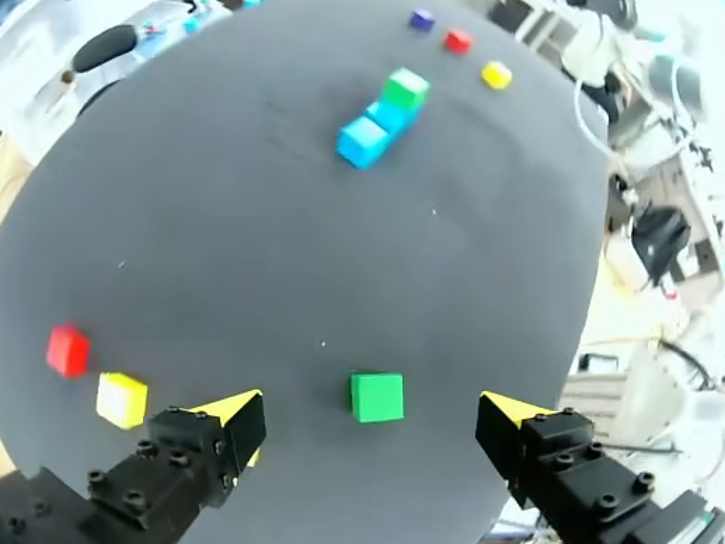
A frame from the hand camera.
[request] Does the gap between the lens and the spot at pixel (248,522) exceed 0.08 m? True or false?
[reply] true
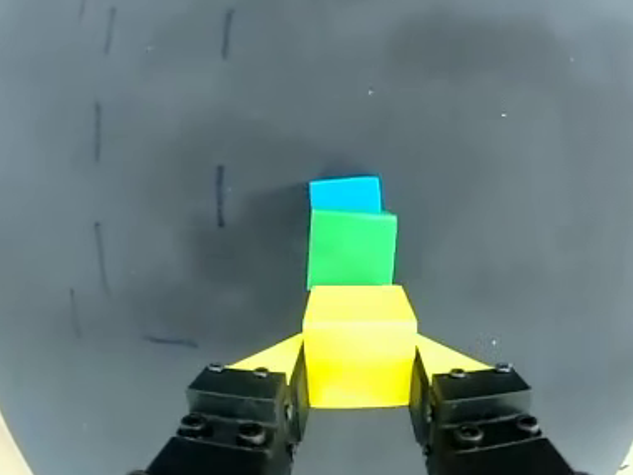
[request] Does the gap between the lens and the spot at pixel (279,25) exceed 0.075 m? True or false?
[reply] true
